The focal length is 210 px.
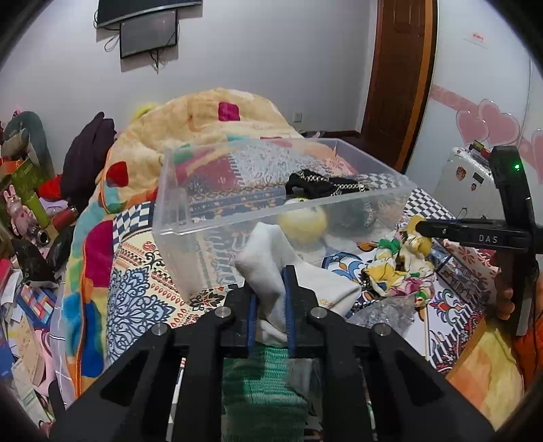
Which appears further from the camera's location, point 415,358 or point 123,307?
point 123,307

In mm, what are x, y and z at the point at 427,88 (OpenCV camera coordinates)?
(922, -778, 793)

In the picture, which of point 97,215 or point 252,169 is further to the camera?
point 97,215

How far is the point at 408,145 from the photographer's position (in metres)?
1.080

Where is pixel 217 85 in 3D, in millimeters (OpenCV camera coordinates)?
(-404, -994, 1278)

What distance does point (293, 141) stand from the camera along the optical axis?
0.925 feet

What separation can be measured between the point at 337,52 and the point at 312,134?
978 millimetres

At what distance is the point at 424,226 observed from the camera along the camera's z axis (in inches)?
7.06

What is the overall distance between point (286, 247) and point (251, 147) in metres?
0.188

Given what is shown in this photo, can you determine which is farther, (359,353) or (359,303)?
(359,303)

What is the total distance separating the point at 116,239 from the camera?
0.242m

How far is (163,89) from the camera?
3.618ft

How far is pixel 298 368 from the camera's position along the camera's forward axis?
0.091m

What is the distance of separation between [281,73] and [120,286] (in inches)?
70.98

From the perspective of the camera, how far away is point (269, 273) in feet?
0.317

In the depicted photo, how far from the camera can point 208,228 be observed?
0.120 metres

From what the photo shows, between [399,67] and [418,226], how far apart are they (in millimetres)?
2105

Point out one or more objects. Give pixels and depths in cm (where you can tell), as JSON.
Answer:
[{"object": "white cloth", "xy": [272, 269], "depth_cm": 9.9}, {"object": "bed", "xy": [136, 292], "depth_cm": 15.1}, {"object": "clear plastic bin", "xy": [176, 211]}, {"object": "yellow round soft toy", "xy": [305, 221], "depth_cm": 15.3}, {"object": "yellow floral fabric", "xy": [397, 269], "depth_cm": 16.9}, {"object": "black patterned garment", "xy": [322, 184], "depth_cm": 23.1}]
